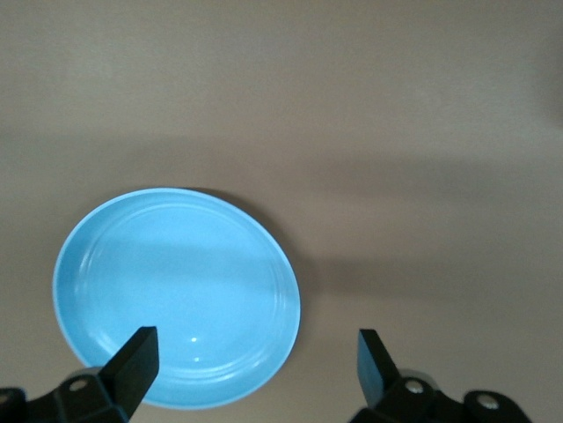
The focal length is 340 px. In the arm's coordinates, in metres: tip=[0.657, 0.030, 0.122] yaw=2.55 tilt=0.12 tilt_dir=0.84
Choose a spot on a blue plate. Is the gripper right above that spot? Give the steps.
Blue plate: at (177, 295)
Spot straight below the gripper: (271, 254)
Gap right in the image ≈ -0.082 m
Gap up in the image ≈ -0.041 m
Image right, in the arm's axes = (cos(yaw), sin(yaw)) = (cos(2.55), sin(2.55)) = (-0.830, 0.558)
Image up, in the arm's axes = (-sin(yaw), cos(yaw)) = (-0.558, -0.830)
Move = gap right · image right + gap up · image up = -0.082 · (-0.830, 0.558) + (-0.041) · (-0.558, -0.830) = (0.091, -0.012) m
Target = tip + move = (0.657, 0.030) + (0.091, -0.012) = (0.748, 0.018) m
Distance to move = √(0.091² + (-0.012)²) = 0.092 m
Lined up (within 0.02 m)? 0.092 ≥ 0.02, so no
